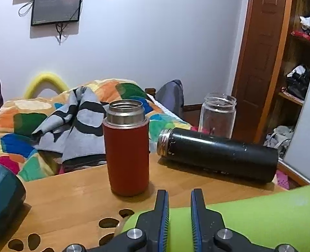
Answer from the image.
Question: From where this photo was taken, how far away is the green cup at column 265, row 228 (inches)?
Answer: about 2.9 inches

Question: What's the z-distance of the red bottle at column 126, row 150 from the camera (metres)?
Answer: about 0.247 metres

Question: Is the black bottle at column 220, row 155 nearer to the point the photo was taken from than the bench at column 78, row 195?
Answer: nope

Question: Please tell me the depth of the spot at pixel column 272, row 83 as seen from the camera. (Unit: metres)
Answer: about 1.321 metres

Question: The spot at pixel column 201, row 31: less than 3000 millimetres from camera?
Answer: yep

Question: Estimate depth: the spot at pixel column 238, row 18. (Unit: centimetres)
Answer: about 215.5 centimetres

